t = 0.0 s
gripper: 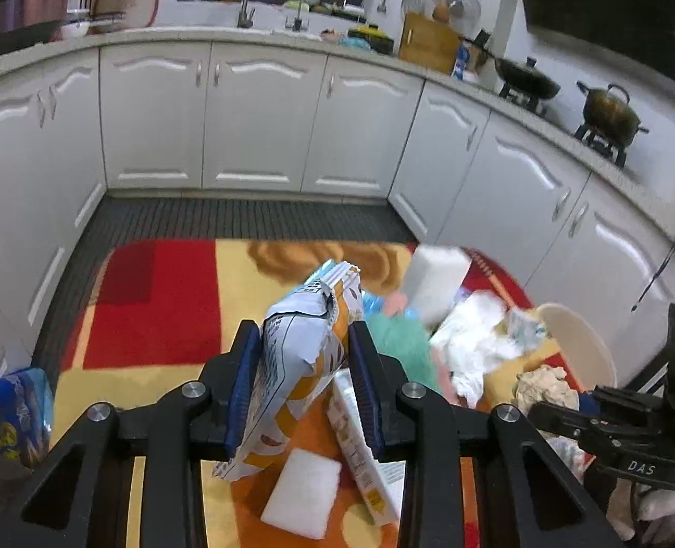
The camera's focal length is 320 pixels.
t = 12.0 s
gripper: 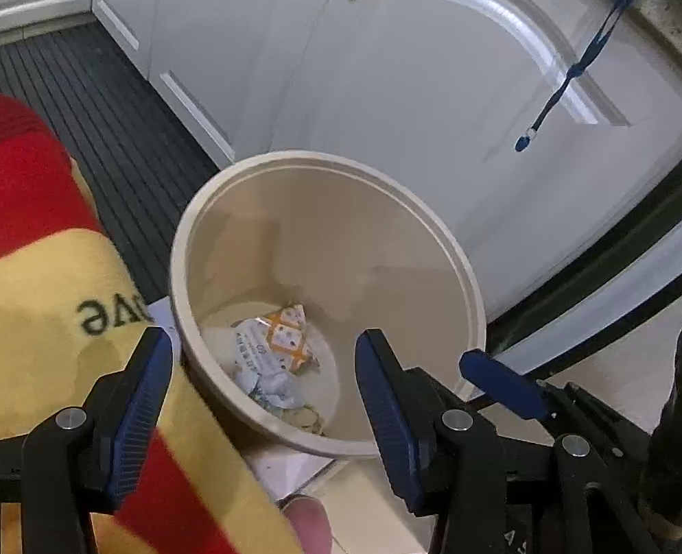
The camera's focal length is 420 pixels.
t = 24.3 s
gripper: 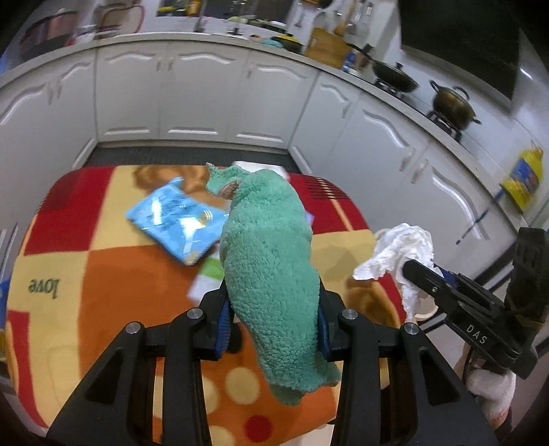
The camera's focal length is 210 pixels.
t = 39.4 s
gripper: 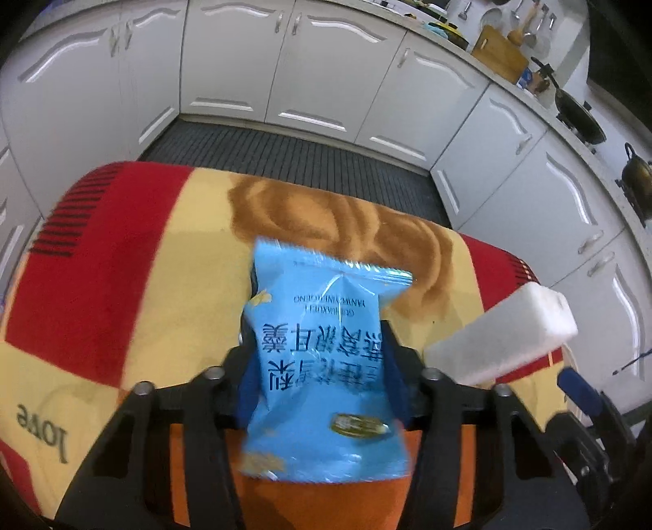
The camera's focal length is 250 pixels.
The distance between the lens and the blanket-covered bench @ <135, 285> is 118 mm.
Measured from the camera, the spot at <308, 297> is 100 mm away.
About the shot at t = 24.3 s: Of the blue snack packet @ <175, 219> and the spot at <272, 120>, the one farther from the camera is the spot at <272, 120>.
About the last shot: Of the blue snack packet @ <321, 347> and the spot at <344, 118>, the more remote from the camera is the spot at <344, 118>.
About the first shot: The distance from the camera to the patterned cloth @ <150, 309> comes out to 271 mm.
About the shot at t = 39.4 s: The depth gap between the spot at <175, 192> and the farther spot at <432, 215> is 955 mm.
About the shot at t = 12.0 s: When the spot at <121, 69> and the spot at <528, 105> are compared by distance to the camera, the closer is the spot at <528, 105>.
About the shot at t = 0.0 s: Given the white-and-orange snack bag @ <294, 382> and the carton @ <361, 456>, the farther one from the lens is the carton.
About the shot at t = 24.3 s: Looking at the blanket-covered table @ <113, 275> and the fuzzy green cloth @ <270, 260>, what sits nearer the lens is the fuzzy green cloth.
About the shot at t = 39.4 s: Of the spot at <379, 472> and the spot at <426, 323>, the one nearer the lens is the spot at <379, 472>.
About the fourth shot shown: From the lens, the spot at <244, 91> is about 892 mm away.
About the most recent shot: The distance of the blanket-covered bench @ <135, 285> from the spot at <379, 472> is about 161 mm.
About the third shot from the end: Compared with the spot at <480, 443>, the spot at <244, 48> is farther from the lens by 539 mm.
